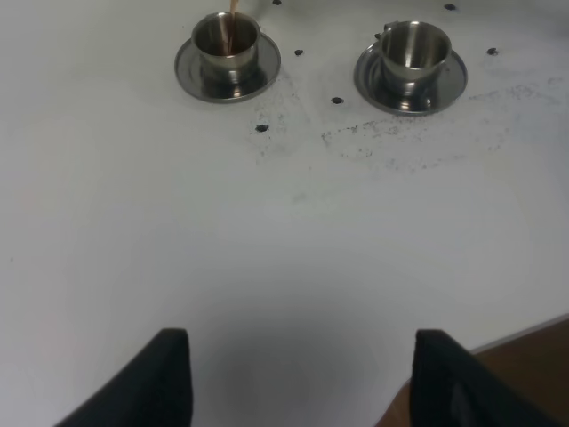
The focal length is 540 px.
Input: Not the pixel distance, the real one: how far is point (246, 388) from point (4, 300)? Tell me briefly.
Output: Best guess: 7.2 in.
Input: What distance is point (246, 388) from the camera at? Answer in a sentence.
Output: It's about 13.6 in away.
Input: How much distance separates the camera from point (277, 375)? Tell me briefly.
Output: 13.8 in or so.
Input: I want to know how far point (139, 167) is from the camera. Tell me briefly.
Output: About 17.5 in.
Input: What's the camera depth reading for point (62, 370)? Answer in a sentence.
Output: Its depth is about 14.0 in.
